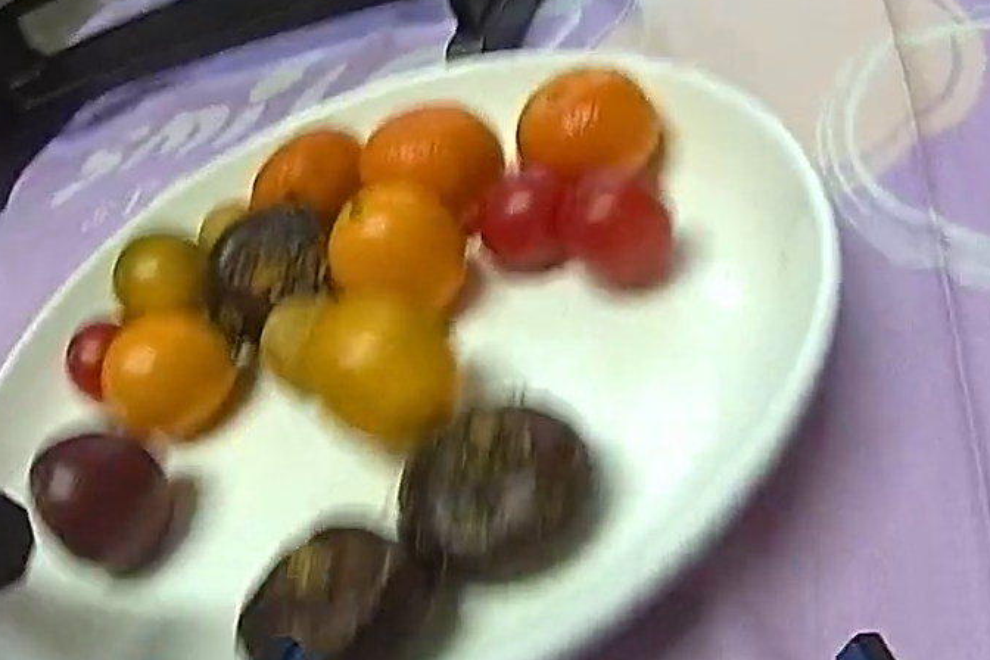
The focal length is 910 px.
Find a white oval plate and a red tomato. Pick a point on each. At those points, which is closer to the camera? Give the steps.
White oval plate: at (693, 379), depth ≈ 21.2 cm
Red tomato: at (520, 212), depth ≈ 24.4 cm
Comparison: 21.2 < 24.4
Closer: white oval plate
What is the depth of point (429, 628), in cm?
17.5
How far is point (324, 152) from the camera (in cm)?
27.2
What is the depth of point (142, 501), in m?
0.206
